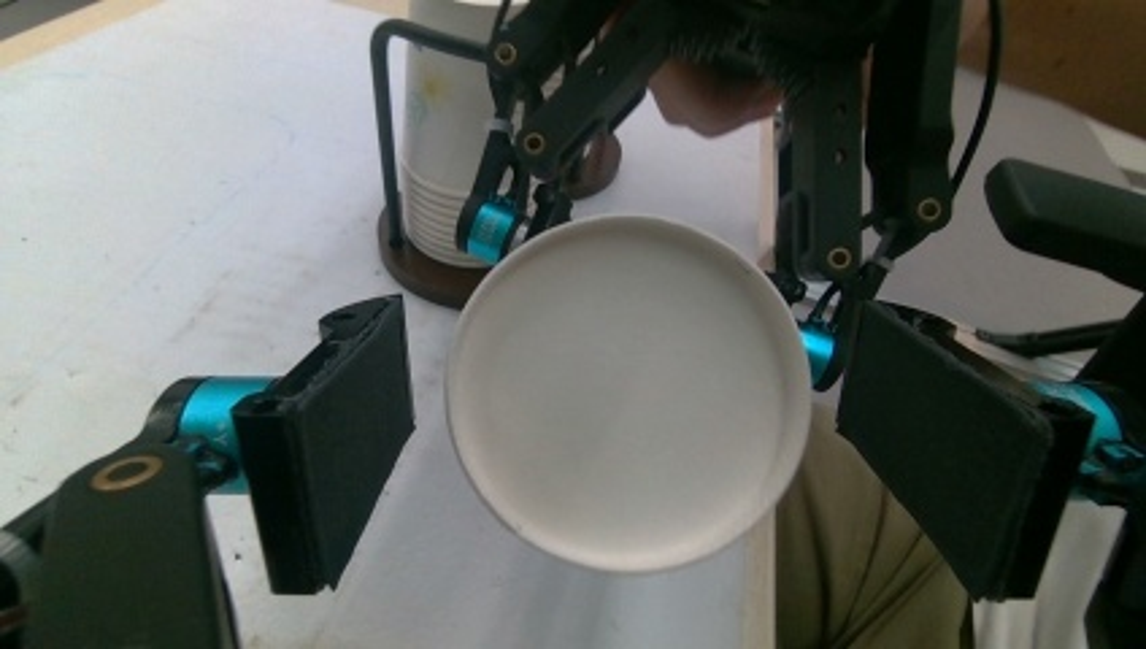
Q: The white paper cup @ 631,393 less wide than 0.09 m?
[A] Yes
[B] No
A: A
